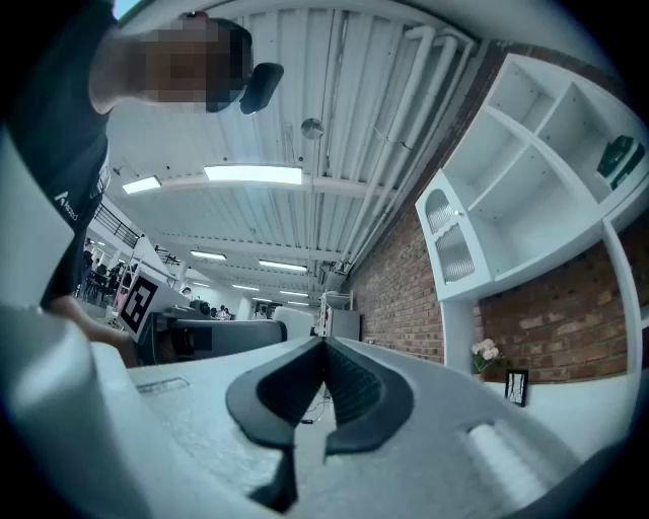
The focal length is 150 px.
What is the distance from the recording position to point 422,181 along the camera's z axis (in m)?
1.270

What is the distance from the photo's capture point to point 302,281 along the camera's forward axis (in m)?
4.457

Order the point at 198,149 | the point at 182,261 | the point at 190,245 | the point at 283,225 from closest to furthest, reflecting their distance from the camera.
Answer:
the point at 198,149
the point at 283,225
the point at 190,245
the point at 182,261

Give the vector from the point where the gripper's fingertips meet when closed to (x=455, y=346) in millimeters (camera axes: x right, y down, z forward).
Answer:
(618, 359, 420)

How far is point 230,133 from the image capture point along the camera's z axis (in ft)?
4.288

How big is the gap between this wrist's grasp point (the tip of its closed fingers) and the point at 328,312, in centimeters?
281.6

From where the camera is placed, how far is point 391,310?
1.691 metres

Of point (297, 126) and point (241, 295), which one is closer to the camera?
point (297, 126)

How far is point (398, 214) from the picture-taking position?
1.796m

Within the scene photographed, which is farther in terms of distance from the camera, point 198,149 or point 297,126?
point 198,149

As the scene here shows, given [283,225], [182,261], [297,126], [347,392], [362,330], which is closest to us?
[347,392]

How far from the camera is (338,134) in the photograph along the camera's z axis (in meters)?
1.357

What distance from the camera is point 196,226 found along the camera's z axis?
121.61 inches

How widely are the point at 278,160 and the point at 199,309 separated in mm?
2020

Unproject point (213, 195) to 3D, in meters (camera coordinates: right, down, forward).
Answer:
(-1.960, -1.110, 2.227)

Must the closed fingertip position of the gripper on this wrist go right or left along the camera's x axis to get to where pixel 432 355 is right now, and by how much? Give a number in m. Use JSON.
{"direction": "right", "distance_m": 0.811}

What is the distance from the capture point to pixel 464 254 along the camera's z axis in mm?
511

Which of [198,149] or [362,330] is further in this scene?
[362,330]

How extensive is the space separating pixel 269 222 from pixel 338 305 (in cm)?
244.0

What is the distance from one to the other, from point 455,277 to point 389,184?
1.225 meters

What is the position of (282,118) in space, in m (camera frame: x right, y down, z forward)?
(-0.435, -1.429, 1.205)

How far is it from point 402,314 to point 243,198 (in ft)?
9.247

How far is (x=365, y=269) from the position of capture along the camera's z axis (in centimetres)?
292.7

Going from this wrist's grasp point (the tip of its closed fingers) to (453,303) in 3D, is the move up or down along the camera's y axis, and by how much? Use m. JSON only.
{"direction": "down", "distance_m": 0.174}

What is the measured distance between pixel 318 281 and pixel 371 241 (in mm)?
2289

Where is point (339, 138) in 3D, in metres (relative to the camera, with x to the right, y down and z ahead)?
(0.151, -1.291, 1.396)

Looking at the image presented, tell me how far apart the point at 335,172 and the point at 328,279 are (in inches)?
115.68
